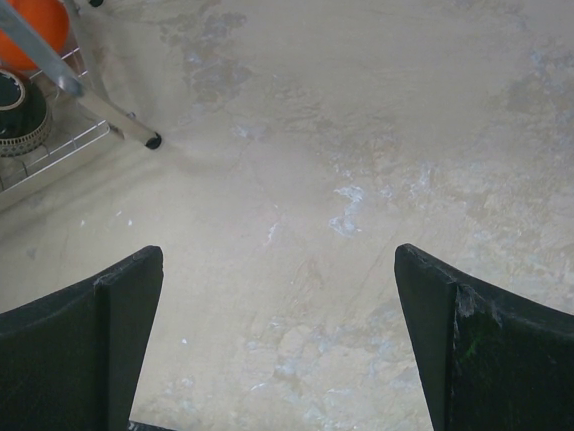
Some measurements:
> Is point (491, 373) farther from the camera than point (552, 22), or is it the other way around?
Point (552, 22).
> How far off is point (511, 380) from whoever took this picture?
Approximately 7.3 centimetres.
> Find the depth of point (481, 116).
Approximately 43.3 centimetres.
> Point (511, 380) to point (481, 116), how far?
Approximately 42.3 centimetres.
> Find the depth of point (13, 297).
Approximately 51.5 centimetres.
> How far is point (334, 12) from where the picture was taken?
Approximately 49.5 centimetres.
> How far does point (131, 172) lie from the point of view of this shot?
Approximately 51.2 centimetres.
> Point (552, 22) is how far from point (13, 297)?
Approximately 74.3 centimetres.
